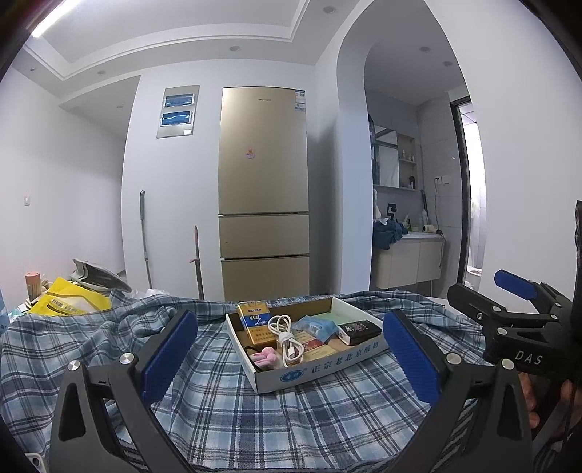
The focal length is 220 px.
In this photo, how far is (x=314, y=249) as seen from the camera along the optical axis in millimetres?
1837

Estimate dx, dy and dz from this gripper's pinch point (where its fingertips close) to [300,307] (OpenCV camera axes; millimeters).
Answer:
(20, 93, 320)

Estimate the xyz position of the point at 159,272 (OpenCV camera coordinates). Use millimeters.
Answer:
(-1077, 218, 1597)

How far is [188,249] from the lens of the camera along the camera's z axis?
5.356 ft

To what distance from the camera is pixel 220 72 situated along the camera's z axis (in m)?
1.477

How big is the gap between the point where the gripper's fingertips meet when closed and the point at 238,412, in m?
0.186

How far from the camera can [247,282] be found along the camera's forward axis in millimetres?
1272

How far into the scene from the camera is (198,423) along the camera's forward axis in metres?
0.173

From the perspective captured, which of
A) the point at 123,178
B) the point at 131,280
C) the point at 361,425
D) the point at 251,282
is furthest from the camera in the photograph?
the point at 131,280

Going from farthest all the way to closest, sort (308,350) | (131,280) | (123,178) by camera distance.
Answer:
(131,280) > (123,178) > (308,350)

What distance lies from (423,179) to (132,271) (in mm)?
2956

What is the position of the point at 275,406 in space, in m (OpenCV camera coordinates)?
(-0.018, 0.192, 0.216)

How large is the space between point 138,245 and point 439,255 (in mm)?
2584

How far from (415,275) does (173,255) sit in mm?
1984

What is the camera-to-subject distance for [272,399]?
0.749ft

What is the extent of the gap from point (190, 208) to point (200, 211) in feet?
0.288

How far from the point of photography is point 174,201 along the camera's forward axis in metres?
1.564

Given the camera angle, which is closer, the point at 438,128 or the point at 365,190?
the point at 365,190

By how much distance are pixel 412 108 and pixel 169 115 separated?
250.5 cm

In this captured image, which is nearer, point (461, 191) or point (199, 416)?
point (199, 416)

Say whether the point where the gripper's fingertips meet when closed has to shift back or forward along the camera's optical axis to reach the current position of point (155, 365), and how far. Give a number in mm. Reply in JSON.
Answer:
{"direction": "back", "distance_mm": 64}

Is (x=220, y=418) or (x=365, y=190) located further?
(x=365, y=190)

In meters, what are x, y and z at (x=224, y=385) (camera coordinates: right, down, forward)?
(-0.089, 0.189, 0.251)

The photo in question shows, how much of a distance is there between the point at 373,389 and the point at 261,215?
3.620 feet

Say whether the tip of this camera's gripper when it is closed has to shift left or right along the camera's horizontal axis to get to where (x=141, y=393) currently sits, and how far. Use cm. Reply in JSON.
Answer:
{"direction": "left", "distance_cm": 5.3}

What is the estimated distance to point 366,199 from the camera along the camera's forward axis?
1448mm

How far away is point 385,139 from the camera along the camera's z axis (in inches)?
73.16
